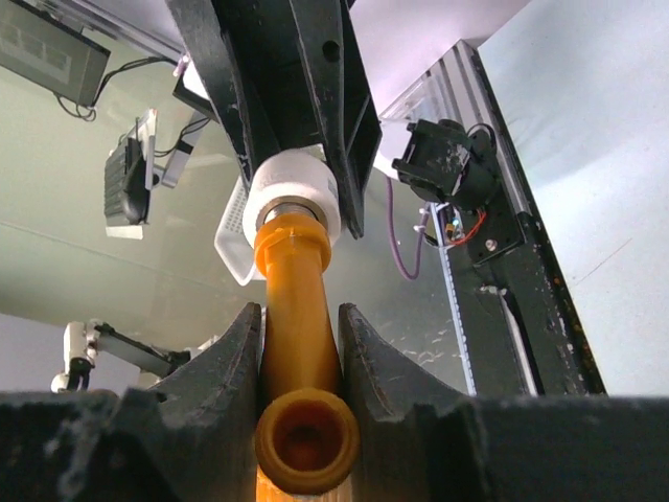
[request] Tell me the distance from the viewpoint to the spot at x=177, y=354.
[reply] The camera is 1.044 m from the spot at x=177, y=354.
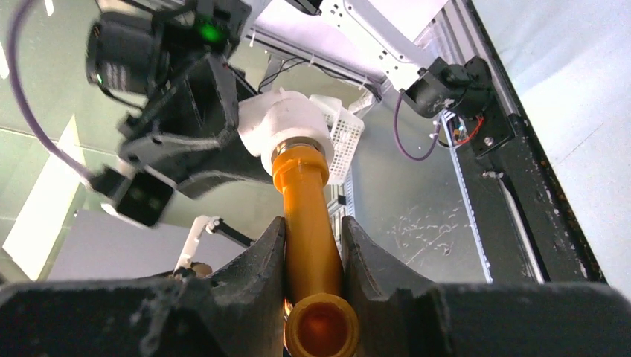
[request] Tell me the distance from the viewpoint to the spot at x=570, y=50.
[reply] The camera is 0.454 m from the spot at x=570, y=50.
